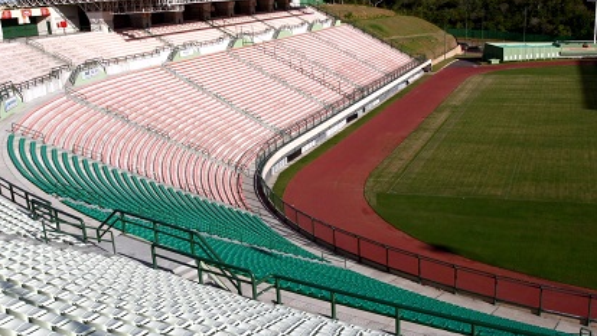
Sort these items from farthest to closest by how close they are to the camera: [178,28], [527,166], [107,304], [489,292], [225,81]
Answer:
[178,28] → [225,81] → [527,166] → [489,292] → [107,304]

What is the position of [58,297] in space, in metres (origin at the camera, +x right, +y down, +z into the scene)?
(-3.32, 1.80, 8.69)

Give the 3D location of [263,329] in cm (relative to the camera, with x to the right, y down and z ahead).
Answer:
(-52, 242, 924)

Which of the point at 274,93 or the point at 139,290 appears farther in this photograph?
the point at 274,93

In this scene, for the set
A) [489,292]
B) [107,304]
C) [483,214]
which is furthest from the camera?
[483,214]

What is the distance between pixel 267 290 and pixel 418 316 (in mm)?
3447

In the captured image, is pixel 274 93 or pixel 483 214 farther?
pixel 274 93

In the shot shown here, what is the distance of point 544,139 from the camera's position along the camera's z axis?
119 feet

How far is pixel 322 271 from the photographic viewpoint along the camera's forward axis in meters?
16.9

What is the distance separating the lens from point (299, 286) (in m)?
13.7

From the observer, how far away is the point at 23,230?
1370cm

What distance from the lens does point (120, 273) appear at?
11.8 meters

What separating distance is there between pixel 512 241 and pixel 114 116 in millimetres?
19610

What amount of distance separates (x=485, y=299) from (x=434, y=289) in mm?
1478

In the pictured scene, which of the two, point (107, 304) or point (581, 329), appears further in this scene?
point (581, 329)

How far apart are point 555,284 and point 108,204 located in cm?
1401

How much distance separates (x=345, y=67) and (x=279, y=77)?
11.3 metres

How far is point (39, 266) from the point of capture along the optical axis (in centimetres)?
1046

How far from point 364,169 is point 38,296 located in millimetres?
25217

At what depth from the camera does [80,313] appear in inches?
321

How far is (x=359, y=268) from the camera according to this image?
63.7ft

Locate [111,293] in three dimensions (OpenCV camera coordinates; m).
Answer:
(-2.92, 1.96, 9.77)

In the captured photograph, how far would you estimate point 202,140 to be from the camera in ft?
106
